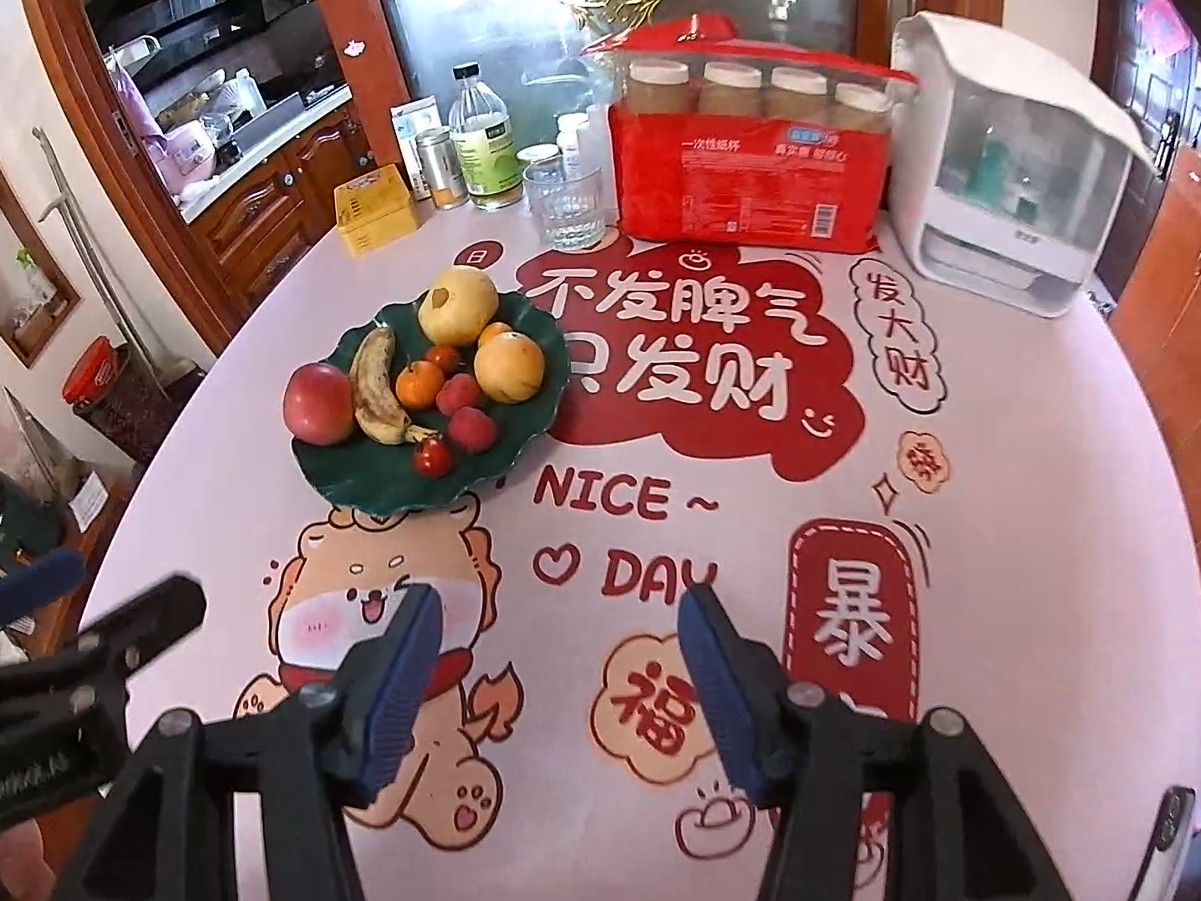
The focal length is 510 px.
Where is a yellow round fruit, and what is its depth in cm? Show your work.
Position in the image: (508, 366)
Edges: (480, 386), (541, 350)
Apparent size = √((541 - 480)² + (386 - 350)²) = 71 px
True size ≈ 5.3 cm
Distance = focal length · true size / apparent size = 510 · 5.3 / 71 = 38.1 cm
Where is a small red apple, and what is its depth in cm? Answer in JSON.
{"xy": [318, 396], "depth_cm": 35.7}
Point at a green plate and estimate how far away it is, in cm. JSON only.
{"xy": [364, 475], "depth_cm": 37.4}
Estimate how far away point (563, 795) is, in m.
0.244
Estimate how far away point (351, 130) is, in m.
1.497
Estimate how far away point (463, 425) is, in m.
0.359
